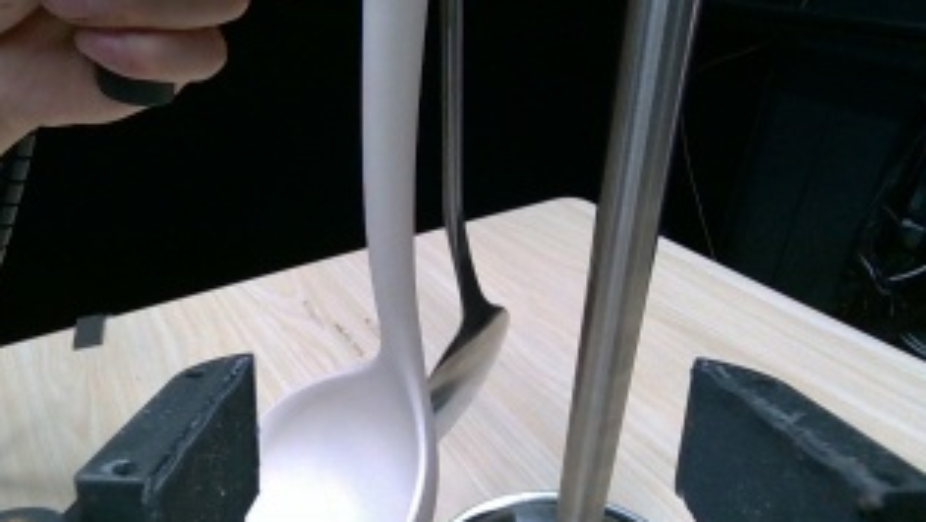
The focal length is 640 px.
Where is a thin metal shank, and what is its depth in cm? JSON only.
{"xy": [620, 261], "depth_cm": 18.8}
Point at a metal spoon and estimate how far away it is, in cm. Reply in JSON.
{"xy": [455, 378], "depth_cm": 23.7}
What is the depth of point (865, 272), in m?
1.358
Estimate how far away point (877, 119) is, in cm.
112.4
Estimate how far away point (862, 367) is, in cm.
44.7
